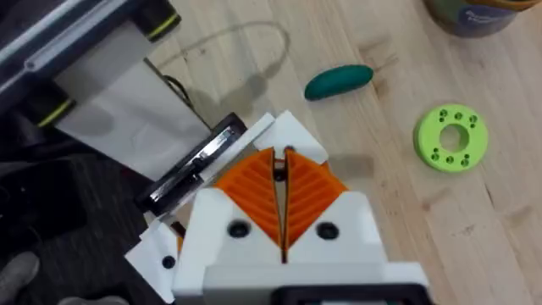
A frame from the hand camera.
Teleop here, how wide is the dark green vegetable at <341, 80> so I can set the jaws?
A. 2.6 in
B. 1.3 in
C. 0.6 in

B. 1.3 in

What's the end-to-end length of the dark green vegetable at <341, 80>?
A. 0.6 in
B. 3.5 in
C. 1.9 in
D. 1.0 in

B. 3.5 in

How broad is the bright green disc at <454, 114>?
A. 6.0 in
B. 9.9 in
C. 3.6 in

C. 3.6 in

